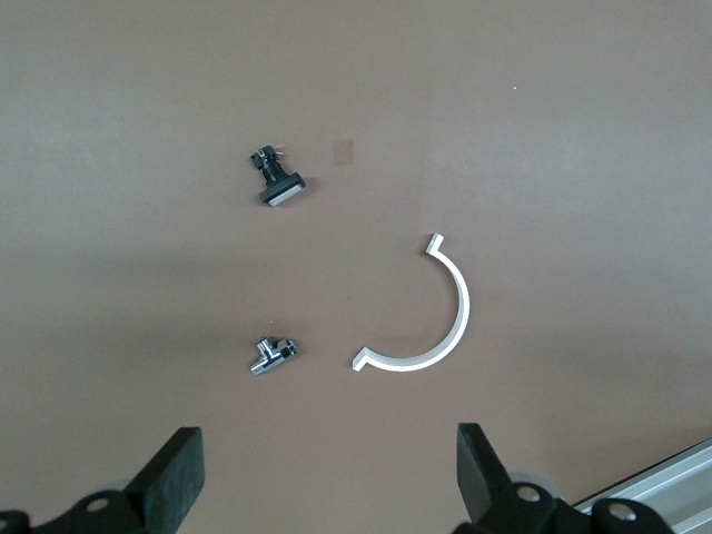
Operator: Tell me how to nudge the arm so it's aiming right at the small dark component seen at (x=283, y=186). Give it in inches.
Robot: left: 3.0, then up: 5.1
Operator: fingertips to the small dark component seen at (x=283, y=186), forward component along the approach axis only in inches?
Robot: 12.9
